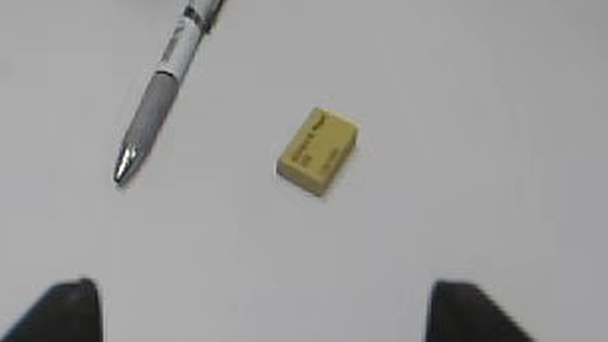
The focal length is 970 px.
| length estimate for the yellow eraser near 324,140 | 3 centimeters. |
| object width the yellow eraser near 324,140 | 2 centimeters. |
